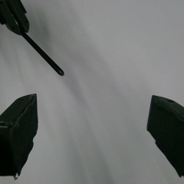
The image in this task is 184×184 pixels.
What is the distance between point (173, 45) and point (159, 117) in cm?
22.0

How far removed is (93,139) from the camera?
19.2 cm

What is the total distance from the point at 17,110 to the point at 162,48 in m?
0.252

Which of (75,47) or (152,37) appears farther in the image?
(152,37)

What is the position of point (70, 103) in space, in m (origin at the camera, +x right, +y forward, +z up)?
(-0.027, 0.211, -0.014)

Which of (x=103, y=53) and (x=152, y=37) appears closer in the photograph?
(x=103, y=53)

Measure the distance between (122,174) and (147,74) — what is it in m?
0.136

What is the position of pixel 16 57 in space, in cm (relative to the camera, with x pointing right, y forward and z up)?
(-11.3, 23.9, 5.1)

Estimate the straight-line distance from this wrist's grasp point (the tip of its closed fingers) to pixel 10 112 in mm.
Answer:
52

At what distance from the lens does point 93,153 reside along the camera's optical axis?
0.605 ft

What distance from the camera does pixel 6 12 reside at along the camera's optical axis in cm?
16.8

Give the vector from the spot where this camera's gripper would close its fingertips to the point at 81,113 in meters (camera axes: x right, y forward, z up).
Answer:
(-0.011, 0.093, -0.018)

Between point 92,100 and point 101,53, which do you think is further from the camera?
point 101,53

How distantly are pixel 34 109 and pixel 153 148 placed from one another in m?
0.154

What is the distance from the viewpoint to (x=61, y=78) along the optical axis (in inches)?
8.95

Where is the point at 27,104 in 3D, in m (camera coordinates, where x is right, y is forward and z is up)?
(-0.034, 0.084, -0.007)

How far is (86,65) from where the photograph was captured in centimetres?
24.2

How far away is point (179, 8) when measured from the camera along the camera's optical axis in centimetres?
32.2

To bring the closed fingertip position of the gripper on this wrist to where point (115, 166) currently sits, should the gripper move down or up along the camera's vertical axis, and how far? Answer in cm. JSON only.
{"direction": "down", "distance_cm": 7.1}

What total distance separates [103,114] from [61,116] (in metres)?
0.052

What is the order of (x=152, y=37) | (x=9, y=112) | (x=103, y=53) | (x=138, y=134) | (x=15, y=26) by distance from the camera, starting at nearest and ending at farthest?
1. (x=9, y=112)
2. (x=15, y=26)
3. (x=138, y=134)
4. (x=103, y=53)
5. (x=152, y=37)

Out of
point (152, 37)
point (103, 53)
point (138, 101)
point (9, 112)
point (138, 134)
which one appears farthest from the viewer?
point (152, 37)

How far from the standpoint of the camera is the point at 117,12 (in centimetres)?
30.5

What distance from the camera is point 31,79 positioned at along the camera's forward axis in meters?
0.223

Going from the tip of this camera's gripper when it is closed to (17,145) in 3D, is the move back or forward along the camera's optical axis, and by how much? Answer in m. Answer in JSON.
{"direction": "back", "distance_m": 0.043}

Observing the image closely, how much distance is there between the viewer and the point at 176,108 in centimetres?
8.6

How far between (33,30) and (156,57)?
0.200 metres
